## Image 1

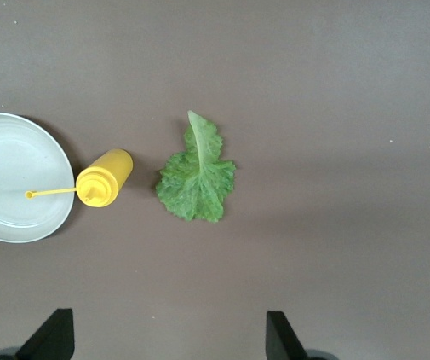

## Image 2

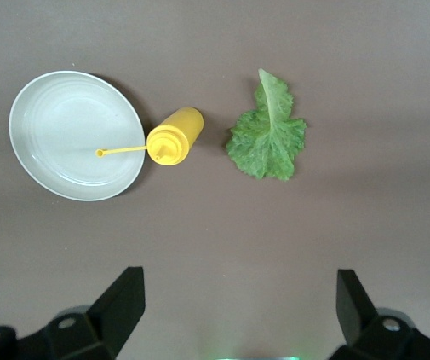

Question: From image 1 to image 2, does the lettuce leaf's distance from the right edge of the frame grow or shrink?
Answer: shrink

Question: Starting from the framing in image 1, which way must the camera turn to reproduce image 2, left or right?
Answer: left

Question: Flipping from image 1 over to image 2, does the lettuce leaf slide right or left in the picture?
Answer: right

